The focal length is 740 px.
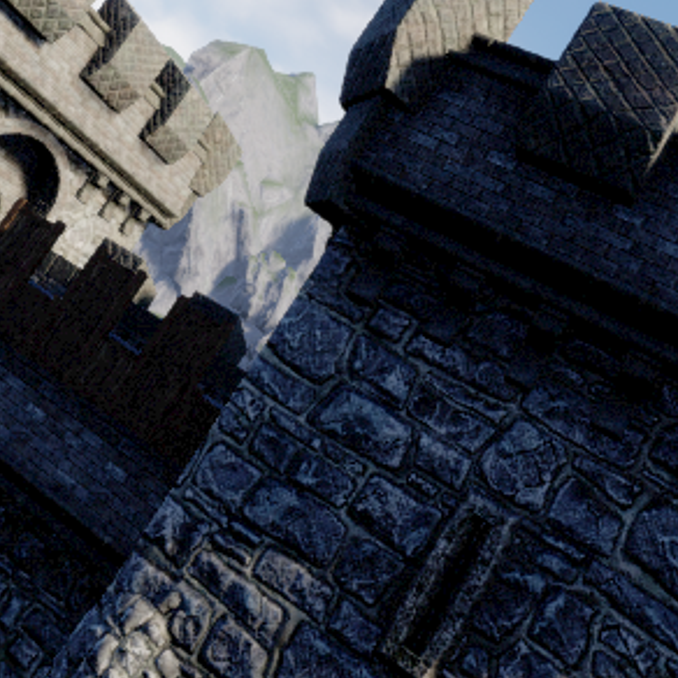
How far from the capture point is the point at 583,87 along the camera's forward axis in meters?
7.43

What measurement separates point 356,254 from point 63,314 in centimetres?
629

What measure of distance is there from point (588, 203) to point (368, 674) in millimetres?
5286

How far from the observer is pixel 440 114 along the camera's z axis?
8392mm

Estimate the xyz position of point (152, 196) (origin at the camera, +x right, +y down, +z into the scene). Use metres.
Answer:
(-4.99, -3.91, 20.40)

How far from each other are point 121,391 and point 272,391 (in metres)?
4.36

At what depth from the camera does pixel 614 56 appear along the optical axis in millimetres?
7431

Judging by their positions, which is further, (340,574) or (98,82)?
(98,82)

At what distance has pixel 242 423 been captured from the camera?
8.55 meters

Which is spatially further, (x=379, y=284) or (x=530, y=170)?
(x=379, y=284)

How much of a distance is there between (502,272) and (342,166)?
7.34ft

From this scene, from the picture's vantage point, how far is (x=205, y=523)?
27.4 ft

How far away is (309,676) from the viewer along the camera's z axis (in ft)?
24.9

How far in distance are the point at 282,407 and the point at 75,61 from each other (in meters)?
11.6

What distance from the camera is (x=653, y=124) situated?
711 cm

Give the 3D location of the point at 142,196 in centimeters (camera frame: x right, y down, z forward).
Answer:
(-522, -389, 2031)

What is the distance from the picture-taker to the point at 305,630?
25.4 ft

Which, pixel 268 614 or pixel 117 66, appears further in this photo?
pixel 117 66

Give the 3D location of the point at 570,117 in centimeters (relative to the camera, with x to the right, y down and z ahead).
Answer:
(240, -230, 746)

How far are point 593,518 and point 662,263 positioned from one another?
8.64 ft

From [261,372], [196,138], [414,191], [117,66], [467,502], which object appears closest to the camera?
[467,502]

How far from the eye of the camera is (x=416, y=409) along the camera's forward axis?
803 centimetres

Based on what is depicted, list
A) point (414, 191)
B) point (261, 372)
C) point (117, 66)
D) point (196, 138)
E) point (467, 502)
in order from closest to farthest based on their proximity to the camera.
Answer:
point (467, 502) → point (414, 191) → point (261, 372) → point (117, 66) → point (196, 138)
